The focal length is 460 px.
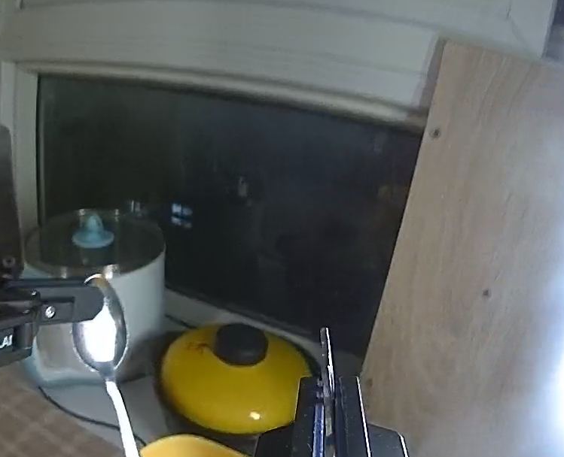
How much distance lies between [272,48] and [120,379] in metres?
0.386

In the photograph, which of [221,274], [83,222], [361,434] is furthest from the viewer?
[221,274]

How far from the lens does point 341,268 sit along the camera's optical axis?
0.536m

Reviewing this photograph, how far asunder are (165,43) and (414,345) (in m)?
0.405

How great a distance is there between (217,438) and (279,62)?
345mm

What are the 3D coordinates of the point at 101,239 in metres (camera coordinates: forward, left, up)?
(0.480, 0.198, -0.009)

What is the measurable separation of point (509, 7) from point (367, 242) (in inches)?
11.56

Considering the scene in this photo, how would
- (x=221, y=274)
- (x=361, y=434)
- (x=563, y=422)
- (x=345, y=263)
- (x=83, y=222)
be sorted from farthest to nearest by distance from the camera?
1. (x=221, y=274)
2. (x=345, y=263)
3. (x=83, y=222)
4. (x=563, y=422)
5. (x=361, y=434)

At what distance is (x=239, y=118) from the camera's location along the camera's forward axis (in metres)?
0.530

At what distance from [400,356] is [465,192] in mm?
163

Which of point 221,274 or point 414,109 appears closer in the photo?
point 414,109

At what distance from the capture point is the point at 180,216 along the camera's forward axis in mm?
608

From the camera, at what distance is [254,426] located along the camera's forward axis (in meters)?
0.361

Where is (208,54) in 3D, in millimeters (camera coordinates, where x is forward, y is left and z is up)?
(455, 78, 181)

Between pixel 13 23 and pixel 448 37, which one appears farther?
pixel 13 23

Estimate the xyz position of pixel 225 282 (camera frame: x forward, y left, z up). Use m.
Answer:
(0.611, 0.075, -0.071)

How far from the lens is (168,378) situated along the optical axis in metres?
0.397

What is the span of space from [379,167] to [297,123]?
103 mm

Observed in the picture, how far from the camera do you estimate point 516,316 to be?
36.0cm

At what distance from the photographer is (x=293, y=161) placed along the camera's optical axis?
51.9cm

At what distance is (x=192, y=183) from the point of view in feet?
1.917

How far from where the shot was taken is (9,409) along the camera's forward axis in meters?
0.409

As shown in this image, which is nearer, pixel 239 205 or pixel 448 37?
pixel 448 37
